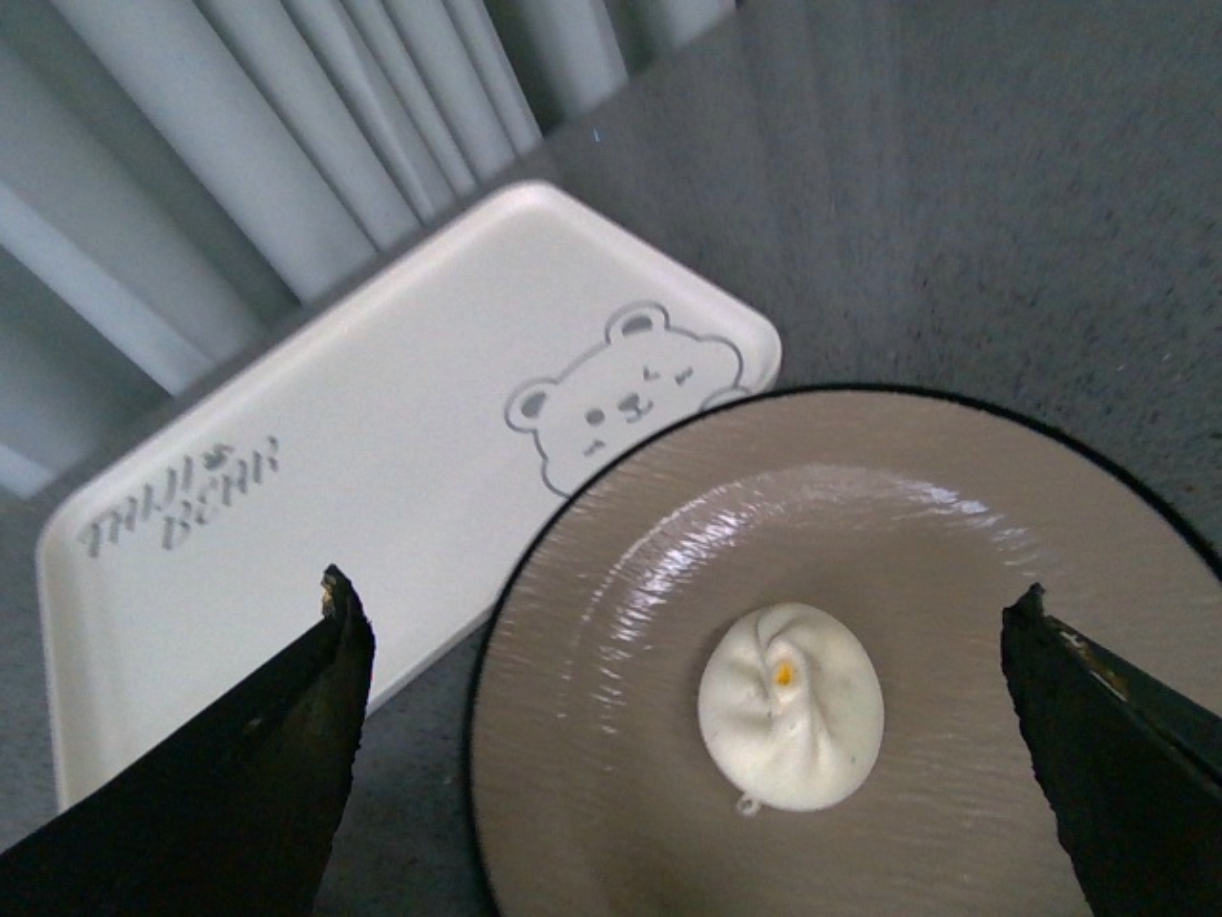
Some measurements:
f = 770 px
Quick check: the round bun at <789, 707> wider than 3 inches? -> No.
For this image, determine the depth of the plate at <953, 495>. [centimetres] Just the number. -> 24.8
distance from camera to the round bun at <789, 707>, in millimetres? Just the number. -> 206
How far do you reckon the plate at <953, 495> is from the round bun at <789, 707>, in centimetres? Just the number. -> 9.4
